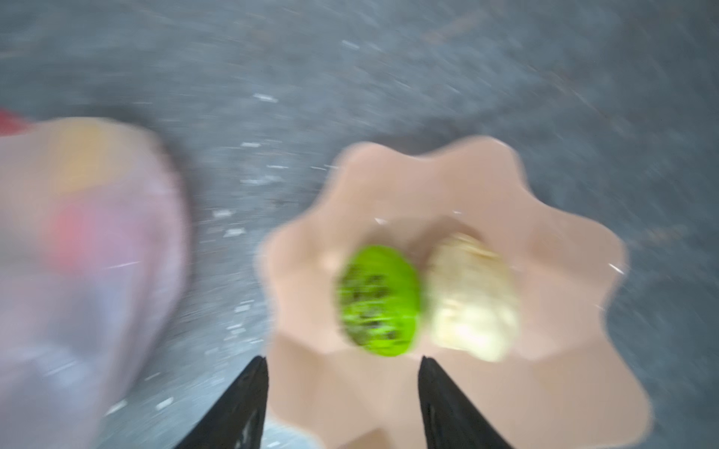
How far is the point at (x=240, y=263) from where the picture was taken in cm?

About 26.1 cm

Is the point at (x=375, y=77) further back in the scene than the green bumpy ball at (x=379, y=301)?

Yes

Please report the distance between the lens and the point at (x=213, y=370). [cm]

About 24.8 cm

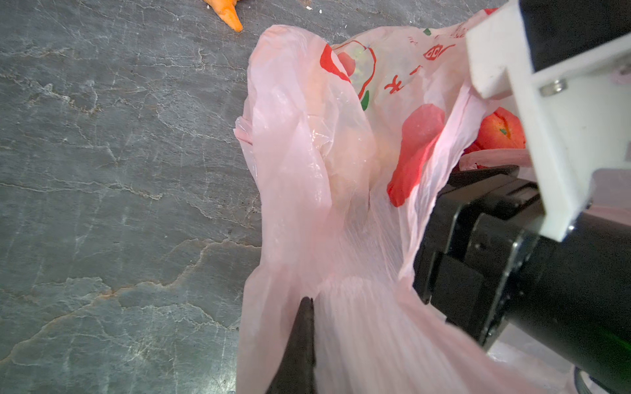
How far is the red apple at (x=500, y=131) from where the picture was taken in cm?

About 20.6 cm

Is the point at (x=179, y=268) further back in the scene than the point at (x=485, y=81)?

Yes

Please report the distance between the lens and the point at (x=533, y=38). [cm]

About 7.7 cm

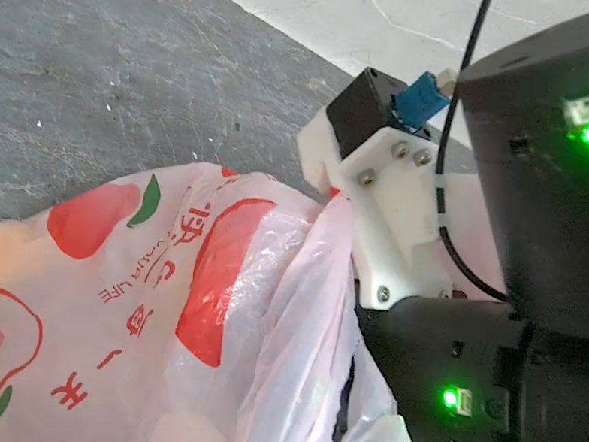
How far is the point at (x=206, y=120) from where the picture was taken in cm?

About 42.3 cm

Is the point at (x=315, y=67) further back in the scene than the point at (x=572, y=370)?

Yes

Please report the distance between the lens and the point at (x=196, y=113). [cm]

About 41.9 cm

